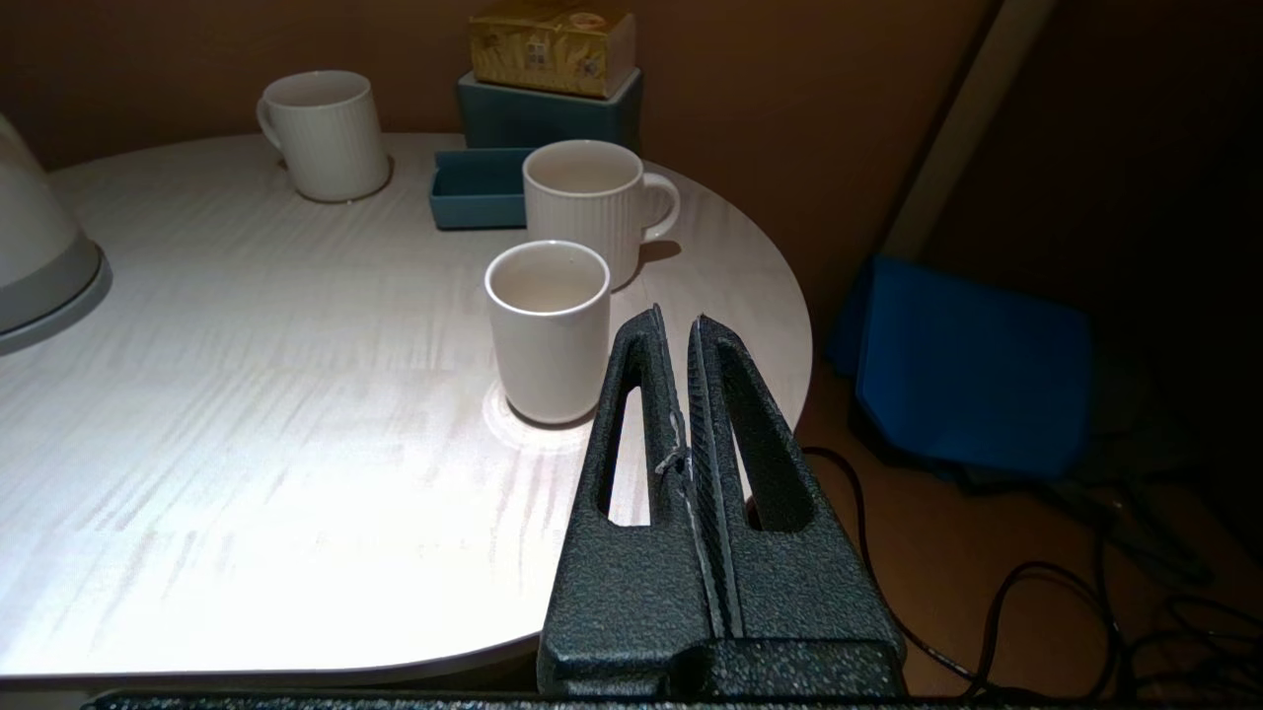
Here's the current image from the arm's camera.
Tearing strips off a print of this image starting at its bottom, which of the white kettle or the cup is torn away first?
Answer:
the white kettle
If a horizontal line sweeps up the photo from its bottom edge, which would it touch first, the cup or the white kettle?
Answer:
the white kettle
Cutting a strip off one side of this photo to lose the cup but keep the white kettle, which side should I cut, right or left?
Answer:
right
With columns numbered from the right edge, is the column shift that would bring the cup to the centre positive or negative?
Answer:
negative
Panning which way, left or right, would bring the white kettle through the centre of the view before it exits?
Answer:
left
